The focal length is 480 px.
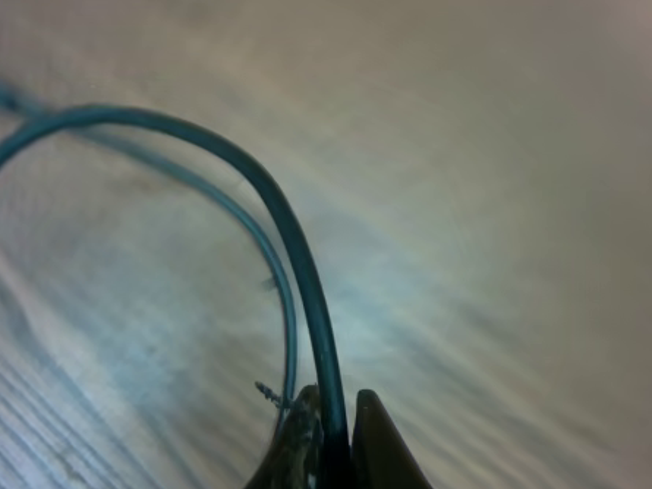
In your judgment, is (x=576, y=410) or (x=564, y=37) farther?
(x=564, y=37)

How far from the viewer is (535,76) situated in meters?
0.243

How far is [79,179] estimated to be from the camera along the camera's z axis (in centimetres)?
19.4

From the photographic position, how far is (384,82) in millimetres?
226

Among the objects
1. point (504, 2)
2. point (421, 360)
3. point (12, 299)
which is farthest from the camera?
point (504, 2)

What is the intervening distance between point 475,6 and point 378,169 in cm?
10.8

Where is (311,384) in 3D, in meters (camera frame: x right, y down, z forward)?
(-0.006, 0.058, 0.199)

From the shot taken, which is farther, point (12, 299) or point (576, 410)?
point (576, 410)

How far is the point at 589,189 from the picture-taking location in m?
0.239

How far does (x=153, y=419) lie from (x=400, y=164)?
0.150 m

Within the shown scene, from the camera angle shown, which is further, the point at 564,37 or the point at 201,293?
the point at 564,37

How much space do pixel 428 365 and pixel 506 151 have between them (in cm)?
11.2

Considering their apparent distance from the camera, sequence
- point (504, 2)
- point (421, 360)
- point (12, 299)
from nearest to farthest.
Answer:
point (12, 299) → point (421, 360) → point (504, 2)

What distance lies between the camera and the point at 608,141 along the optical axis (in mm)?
245

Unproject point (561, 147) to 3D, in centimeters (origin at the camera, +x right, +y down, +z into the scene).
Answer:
(12.3, -5.1, 23.9)

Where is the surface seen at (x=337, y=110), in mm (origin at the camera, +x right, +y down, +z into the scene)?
(6, -62, 219)

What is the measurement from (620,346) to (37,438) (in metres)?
0.258

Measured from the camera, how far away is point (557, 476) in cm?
21.3

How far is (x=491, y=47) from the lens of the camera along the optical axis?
0.240 metres

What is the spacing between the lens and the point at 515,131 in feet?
0.773

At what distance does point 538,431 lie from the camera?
21.4cm

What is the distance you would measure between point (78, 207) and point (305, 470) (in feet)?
0.548

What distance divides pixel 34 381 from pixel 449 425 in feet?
0.547
